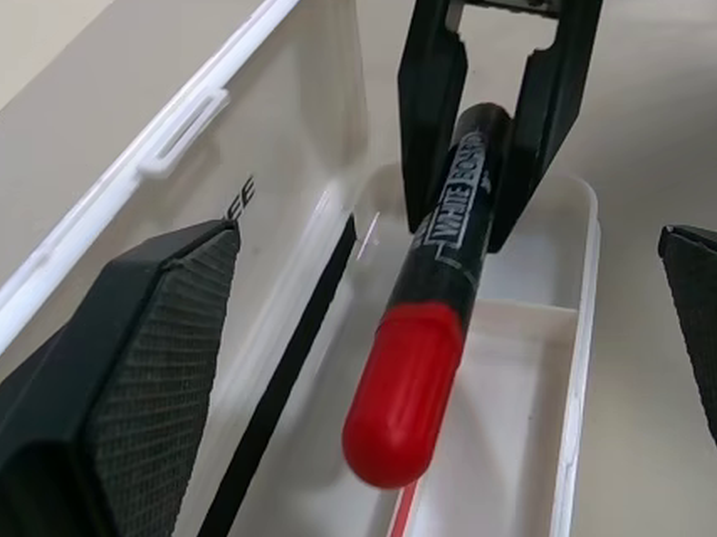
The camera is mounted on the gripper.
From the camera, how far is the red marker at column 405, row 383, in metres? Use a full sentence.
From where the picture was taken, the red marker at column 405, row 383 is about 0.118 metres away.
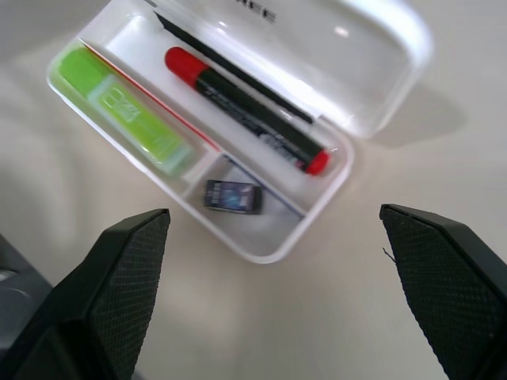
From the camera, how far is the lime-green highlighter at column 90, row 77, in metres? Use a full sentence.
From where the picture was taken, the lime-green highlighter at column 90, row 77 is about 0.202 metres away.
